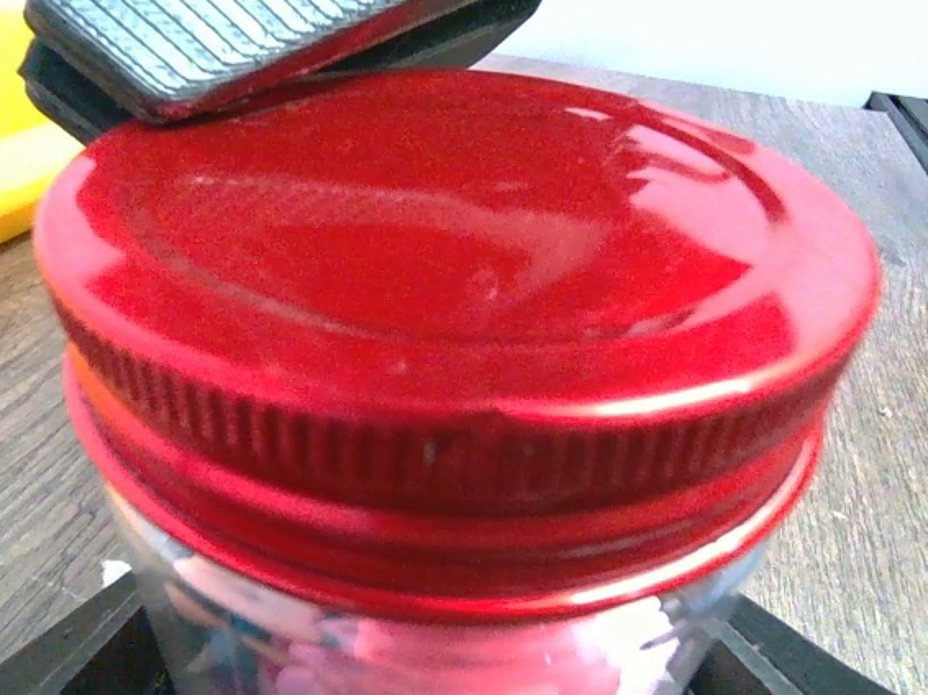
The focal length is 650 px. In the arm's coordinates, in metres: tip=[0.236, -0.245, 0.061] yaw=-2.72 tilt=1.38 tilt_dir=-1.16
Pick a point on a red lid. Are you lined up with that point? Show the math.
Red lid: at (456, 340)
Going straight down, the gripper lands at: (414, 587)
Gap right in the picture ≈ -0.001 m
Gap up in the picture ≈ -0.020 m (measured parallel to the ground, though from here the point appears above the landing spot)
Picture right, in the arm's axes = (cos(yaw), sin(yaw)) = (cos(-2.72), sin(-2.72)) = (-0.912, -0.409)
Picture up, in the arm's axes = (-sin(yaw), cos(yaw)) = (0.409, -0.912)
Move = gap right * picture right + gap up * picture up = -0.001 * (-0.912, -0.409) + (-0.020) * (0.409, -0.912) = (-0.007, 0.019) m
New position = tip + move = (0.236, -0.245) + (-0.007, 0.019) = (0.229, -0.226) m
Distance to move = sqrt((-0.007)^2 + 0.019^2) = 0.02025 m
Lined up (within 0.02 m)? 0.02025 >= 0.02, so no
